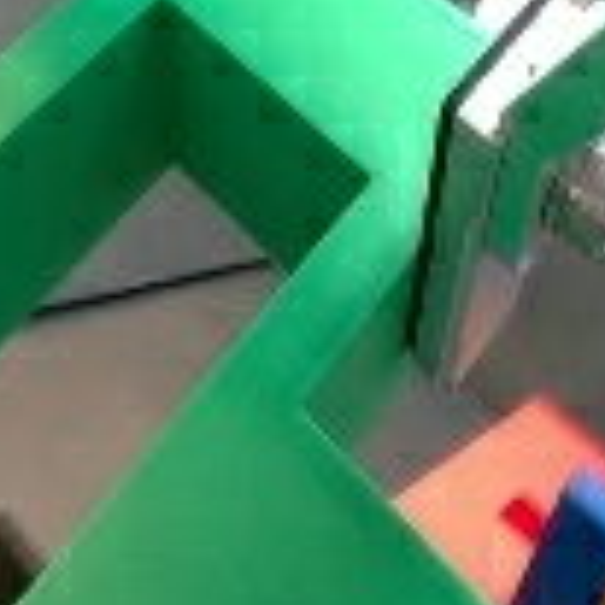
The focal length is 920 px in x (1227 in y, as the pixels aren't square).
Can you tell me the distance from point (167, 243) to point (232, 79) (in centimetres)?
47.6

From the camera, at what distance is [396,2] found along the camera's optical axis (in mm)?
146

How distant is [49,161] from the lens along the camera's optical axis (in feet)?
0.46

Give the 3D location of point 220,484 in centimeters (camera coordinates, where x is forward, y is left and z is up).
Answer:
(10.7, 1.0, -1.6)

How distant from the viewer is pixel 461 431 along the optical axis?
62.7 centimetres

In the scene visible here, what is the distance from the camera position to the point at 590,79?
0.328 feet

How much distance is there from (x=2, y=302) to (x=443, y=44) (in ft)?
0.25

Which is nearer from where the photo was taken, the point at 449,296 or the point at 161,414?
the point at 449,296

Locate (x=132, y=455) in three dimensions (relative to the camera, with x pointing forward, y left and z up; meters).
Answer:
(0.461, 0.087, -0.059)

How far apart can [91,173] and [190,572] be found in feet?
0.21

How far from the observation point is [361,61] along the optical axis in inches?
5.48

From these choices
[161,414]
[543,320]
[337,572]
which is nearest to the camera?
[337,572]

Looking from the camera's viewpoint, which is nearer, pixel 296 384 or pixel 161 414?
pixel 296 384

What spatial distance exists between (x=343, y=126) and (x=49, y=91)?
43mm

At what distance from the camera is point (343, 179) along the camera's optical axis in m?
0.13

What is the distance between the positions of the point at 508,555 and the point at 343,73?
32.3cm

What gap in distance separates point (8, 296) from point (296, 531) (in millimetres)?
65

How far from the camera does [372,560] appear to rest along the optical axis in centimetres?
10.3

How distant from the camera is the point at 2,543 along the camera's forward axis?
12.17 inches

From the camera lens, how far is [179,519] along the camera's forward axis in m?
0.10

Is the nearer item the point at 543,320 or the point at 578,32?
the point at 578,32

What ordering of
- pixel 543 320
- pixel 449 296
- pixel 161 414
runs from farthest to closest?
pixel 543 320, pixel 161 414, pixel 449 296

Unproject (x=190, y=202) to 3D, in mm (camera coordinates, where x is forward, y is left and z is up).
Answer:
(635, 78, 51)
